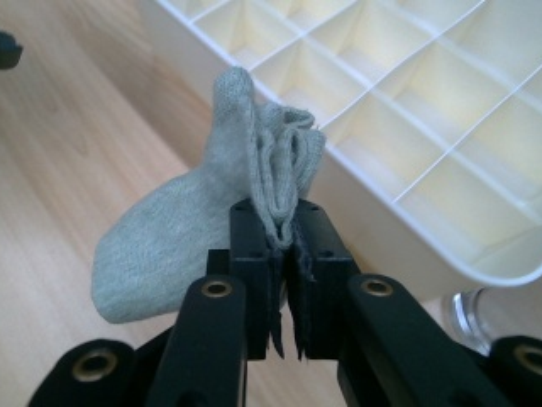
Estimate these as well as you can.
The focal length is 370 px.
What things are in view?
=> A grey sock, a black gripper, a white box divided into compartments, a wooden surface, and part of a clear, shiny object.
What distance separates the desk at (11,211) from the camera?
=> The depth of the desk at (11,211) is 232 mm.
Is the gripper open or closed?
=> Closed on an item
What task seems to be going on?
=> The gripper seems to be moving a folded grey sock, perhaps to put it in the divided box.
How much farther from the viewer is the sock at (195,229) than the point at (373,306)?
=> With the point at (373,306) set to zero depth, the sock at (195,229) sits at 35 mm.
